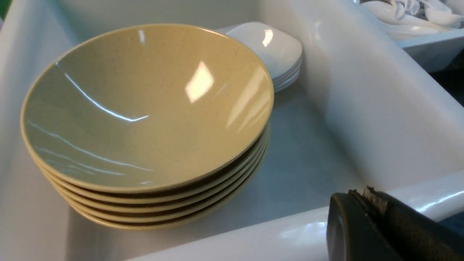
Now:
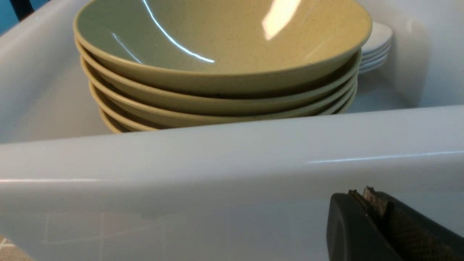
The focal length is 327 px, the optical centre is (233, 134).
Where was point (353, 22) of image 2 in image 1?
[260, 82]
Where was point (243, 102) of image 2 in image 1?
[180, 196]
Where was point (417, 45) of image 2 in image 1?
[320, 65]
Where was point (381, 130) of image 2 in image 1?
[268, 242]
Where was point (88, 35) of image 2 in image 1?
[36, 136]
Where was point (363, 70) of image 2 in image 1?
[280, 88]
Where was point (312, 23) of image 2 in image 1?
[230, 73]
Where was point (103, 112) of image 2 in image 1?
[65, 196]
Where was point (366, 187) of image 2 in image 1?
on the gripper
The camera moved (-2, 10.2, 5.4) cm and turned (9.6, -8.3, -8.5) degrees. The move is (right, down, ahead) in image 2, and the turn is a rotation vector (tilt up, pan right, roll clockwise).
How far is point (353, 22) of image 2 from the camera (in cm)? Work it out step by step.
Same point in image 1: (260, 82)
Lens distortion: small
With the camera's turn undone = (260, 82) rotated by (-9.6, 8.3, 8.5) degrees = (311, 145)
Parallax in y = 145 - 22 = 123 px
Pixels from centre = 145 - 134 = 11 px
Depth = (focal length × move down - pixels from centre × move ahead) / parallax = (327 × 10.2 - 11 × 5.4) / 123 = (3335.4 - 59.4) / 123 = 3276 / 123 = 26.6 cm
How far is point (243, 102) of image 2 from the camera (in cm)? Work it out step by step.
Same point in image 1: (180, 196)
Lens distortion: small
With the camera's turn undone = (180, 196) rotated by (-9.6, 8.3, 8.5) degrees = (214, 248)
Parallax in y = 248 - 102 = 146 px
Pixels from centre = 248 - 134 = 114 px
Depth = (focal length × move down - pixels from centre × move ahead) / parallax = (327 × 10.2 - 114 × 5.4) / 146 = (3335.4 - 615.6) / 146 = 2719.8 / 146 = 18.6 cm
